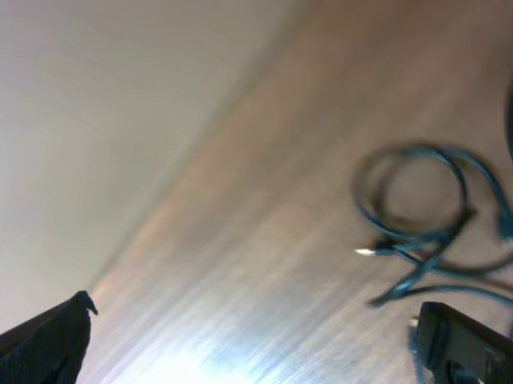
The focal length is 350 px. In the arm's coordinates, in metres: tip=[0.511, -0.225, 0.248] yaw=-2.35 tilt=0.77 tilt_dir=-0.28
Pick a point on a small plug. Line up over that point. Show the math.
Small plug: pixel (510, 233)
Where the gripper would land: (375, 287)
Offset right in the picture: about 0.110 m
Offset up in the picture: about 0.045 m
Picture right, in the arm's axes = (cos(yaw), sin(yaw)) = (cos(-2.35), sin(-2.35)) = (-0.703, -0.711)
Picture up, in the arm's axes = (-sin(yaw), cos(yaw)) = (0.711, -0.703)
Move = offset right * picture right + offset up * picture up = 0.110 * (-0.703, -0.711) + 0.045 * (0.711, -0.703) = (-0.045, -0.110) m
Target = tip + move = (0.511, -0.225) + (-0.045, -0.110) = (0.466, -0.335) m
Length of the move = sqrt((-0.045)^2 + (-0.110)^2) = 0.119 m
Lined up before moving (within 0.02 m)? 0.119 >= 0.02, so no
